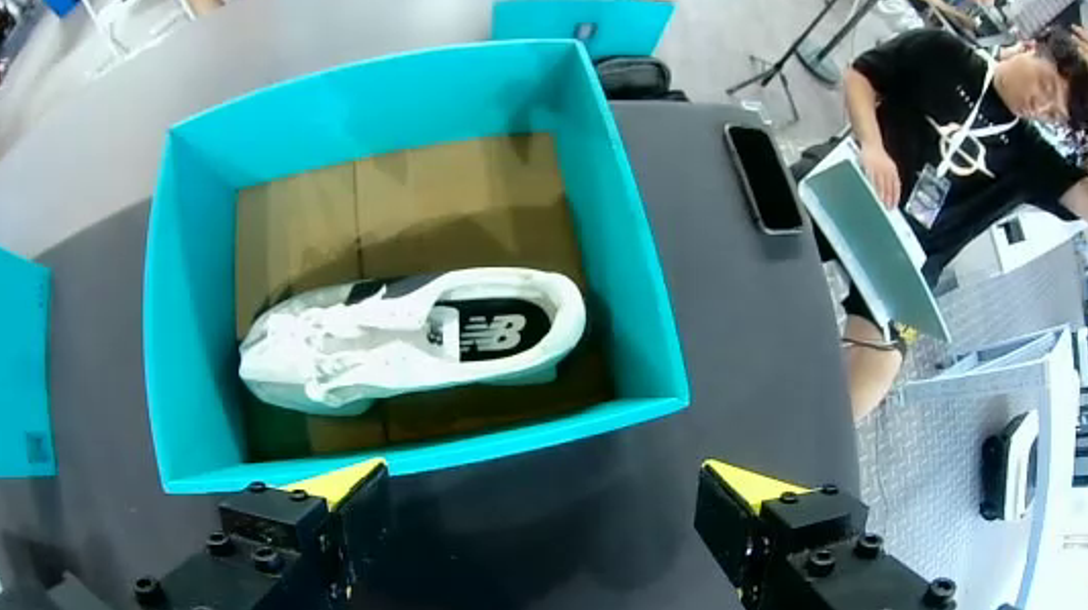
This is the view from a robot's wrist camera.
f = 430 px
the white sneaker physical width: 79 mm.
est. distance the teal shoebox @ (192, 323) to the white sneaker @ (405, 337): 204 mm.
